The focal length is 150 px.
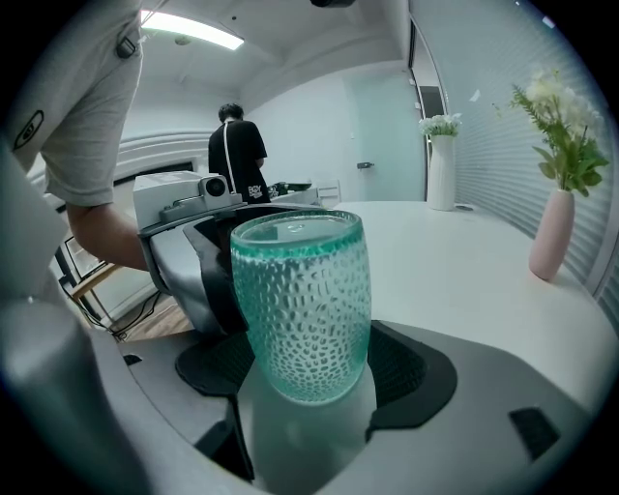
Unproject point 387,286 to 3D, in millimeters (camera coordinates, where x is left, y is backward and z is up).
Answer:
(-98, -169, -49)

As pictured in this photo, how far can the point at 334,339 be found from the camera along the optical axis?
0.199 feet

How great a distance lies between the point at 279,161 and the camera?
7.689ft

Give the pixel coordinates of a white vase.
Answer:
[440, 170]

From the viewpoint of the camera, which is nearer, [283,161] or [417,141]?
[417,141]

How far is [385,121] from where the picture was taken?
1.379 m

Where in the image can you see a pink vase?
[553,232]

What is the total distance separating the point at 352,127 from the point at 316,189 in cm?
108.1

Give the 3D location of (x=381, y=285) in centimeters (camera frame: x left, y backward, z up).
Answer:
(-9.2, -17.4, -4.8)

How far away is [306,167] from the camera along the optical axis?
2189mm

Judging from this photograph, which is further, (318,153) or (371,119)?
(318,153)

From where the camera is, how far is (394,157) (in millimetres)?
1558

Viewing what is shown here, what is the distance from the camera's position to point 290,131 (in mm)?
1985

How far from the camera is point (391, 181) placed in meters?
1.724

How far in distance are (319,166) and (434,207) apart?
6.776 ft

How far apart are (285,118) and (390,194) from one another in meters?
2.060

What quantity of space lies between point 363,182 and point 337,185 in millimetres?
403

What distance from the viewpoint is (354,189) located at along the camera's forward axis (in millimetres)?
2029

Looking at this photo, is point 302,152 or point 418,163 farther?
point 302,152
